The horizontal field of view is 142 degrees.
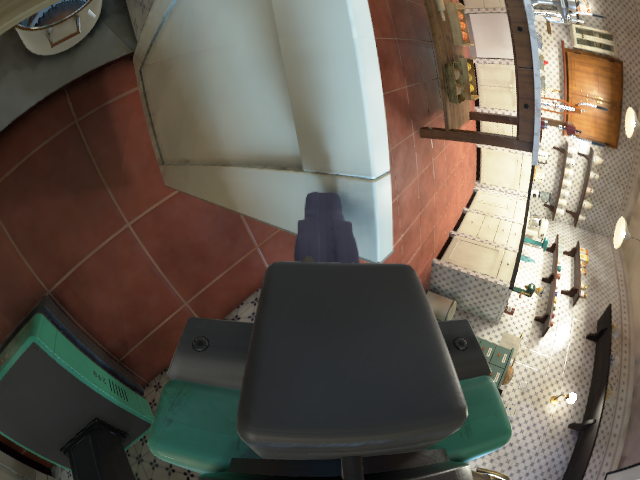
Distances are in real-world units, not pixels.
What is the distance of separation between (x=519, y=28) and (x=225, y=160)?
62.16 inches

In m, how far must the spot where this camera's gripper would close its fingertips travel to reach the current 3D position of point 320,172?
0.022

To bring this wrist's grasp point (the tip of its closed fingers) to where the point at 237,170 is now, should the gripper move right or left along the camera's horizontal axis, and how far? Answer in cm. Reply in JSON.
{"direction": "left", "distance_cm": 8.6}

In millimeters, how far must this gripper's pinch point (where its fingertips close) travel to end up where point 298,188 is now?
33

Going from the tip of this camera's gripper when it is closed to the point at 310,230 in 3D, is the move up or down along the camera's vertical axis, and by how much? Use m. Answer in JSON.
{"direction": "down", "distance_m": 0.019}

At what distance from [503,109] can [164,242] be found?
3.742m

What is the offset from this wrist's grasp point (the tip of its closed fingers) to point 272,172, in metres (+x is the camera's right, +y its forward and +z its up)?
(-0.041, 0.038, 0.032)

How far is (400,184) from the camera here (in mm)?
1583

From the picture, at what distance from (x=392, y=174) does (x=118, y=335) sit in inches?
61.04

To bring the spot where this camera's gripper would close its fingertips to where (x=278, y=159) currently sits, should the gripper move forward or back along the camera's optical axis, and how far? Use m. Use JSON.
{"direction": "forward", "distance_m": 0.034}

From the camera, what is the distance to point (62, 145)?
380 millimetres

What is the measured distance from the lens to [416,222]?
192.5 centimetres

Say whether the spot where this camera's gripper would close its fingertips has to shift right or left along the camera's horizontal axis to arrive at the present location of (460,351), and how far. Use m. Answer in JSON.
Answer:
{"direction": "right", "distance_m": 0.035}

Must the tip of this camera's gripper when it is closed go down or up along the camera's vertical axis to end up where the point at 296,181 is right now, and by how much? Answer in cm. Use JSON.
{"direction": "up", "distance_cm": 2.0}

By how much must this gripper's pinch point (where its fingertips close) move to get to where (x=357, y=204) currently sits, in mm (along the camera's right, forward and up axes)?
(21, -10, -2)

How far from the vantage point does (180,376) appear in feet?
0.156

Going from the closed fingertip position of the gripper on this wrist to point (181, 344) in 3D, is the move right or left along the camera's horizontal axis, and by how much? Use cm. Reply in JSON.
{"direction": "left", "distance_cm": 3.7}

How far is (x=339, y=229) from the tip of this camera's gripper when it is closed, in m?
0.048

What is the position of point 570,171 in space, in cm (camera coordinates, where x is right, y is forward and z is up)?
(365.4, 240.1, 99.9)

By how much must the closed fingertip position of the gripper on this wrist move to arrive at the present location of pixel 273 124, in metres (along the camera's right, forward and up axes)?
(-0.038, 0.017, 0.066)
